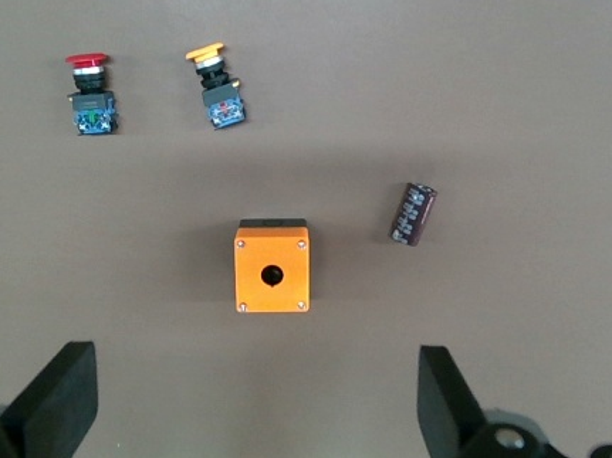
[request] How wide must the gripper open to fit around the orange box in cm? No need to be exact.
[reply] ~7 cm
